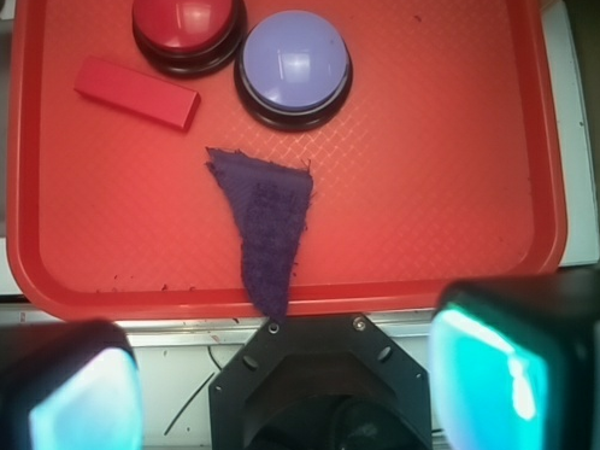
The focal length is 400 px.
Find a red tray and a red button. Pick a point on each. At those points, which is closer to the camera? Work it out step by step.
Red tray: pixel (522, 89), depth ≈ 30.8 cm
Red button: pixel (187, 9), depth ≈ 27.4 cm
Depths: 27.4 < 30.8
Closer: red button
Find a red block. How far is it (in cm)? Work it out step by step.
Pixel: (135, 94)
Edge pixels: (79, 73), (194, 113)
Size in pixels = √((194 − 79)² + (113 − 73)²) = 122 px
Real size ≈ 9.3 cm
Distance = focal length × real size ÷ size in pixels = 400 × 9.3 ÷ 122 = 30.5 cm
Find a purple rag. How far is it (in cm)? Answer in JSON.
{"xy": [264, 221], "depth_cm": 27.9}
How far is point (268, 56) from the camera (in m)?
0.271
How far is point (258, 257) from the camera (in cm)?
27.1
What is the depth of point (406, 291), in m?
0.283
